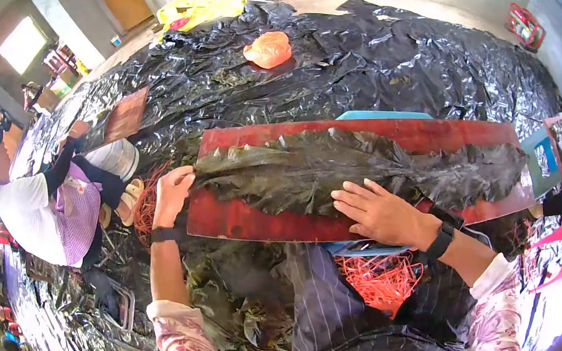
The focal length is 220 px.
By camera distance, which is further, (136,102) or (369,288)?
(136,102)

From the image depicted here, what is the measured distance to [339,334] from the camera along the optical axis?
14.32 inches

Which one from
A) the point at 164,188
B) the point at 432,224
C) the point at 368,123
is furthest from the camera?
the point at 368,123

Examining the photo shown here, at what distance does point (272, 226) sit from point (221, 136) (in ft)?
0.784

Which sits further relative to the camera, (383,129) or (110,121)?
(110,121)

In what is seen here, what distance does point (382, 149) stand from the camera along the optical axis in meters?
0.407

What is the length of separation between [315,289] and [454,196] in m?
0.347

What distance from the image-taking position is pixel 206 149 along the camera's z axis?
0.483 metres

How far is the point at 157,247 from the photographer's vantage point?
1.066 feet

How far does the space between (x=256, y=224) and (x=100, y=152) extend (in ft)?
3.116

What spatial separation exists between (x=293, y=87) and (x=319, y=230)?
0.894 metres

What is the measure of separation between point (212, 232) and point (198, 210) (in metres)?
0.059

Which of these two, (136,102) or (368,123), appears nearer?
(368,123)

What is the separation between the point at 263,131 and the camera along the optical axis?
0.466 m

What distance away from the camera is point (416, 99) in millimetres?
944

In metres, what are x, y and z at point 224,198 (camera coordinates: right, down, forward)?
(-0.113, 0.046, 0.427)

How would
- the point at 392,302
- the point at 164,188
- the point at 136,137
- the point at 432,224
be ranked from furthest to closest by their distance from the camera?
the point at 136,137 → the point at 392,302 → the point at 164,188 → the point at 432,224

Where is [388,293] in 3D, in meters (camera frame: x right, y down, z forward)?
(0.399, 0.445, 0.658)

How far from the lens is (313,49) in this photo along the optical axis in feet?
3.738

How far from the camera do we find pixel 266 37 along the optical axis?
3.524 ft

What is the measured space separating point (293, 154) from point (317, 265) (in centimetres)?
24.4

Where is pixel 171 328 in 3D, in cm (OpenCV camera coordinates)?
(-16.5, 24.1, 24.3)

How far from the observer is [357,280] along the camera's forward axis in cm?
68.3
